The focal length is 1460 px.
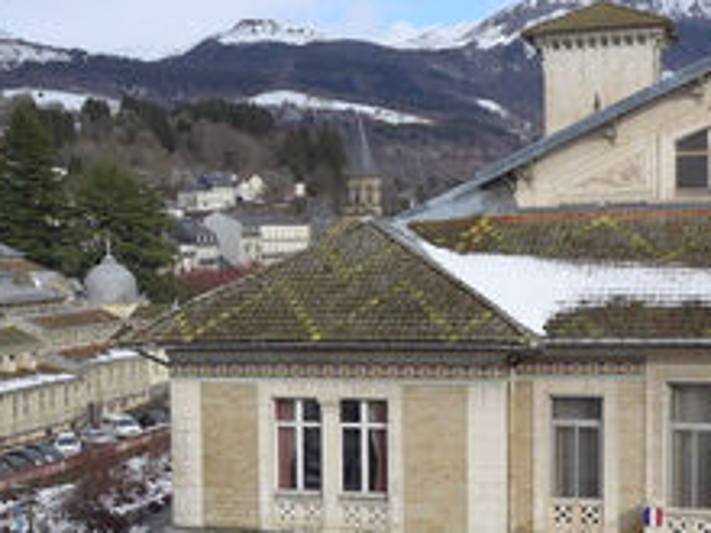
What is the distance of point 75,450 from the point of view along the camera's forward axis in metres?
76.5

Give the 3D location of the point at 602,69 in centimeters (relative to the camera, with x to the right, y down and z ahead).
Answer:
(622, -506, 4040)

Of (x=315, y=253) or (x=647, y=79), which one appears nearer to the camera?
(x=315, y=253)

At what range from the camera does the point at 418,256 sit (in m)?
31.4

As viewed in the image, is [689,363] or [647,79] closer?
[689,363]

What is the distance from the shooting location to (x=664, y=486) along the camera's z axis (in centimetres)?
3007

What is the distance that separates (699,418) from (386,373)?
239 inches

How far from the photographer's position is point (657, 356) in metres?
30.0

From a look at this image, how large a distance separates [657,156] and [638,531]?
27.2 ft

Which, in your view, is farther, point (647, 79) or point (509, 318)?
point (647, 79)

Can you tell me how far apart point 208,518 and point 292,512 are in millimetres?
1814

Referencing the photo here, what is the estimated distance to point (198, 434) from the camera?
30.7 metres

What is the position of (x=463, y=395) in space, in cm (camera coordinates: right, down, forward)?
(207, 258, 2969)

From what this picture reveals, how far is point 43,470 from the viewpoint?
71.4 metres

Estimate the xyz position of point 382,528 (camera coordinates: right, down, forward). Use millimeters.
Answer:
(534, 5319, 29996)

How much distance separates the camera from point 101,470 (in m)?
63.9

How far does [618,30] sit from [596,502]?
14.6 m

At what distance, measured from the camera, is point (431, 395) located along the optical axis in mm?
29839

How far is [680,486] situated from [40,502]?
3622 centimetres

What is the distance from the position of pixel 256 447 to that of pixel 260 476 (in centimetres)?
62

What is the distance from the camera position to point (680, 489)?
99.6ft
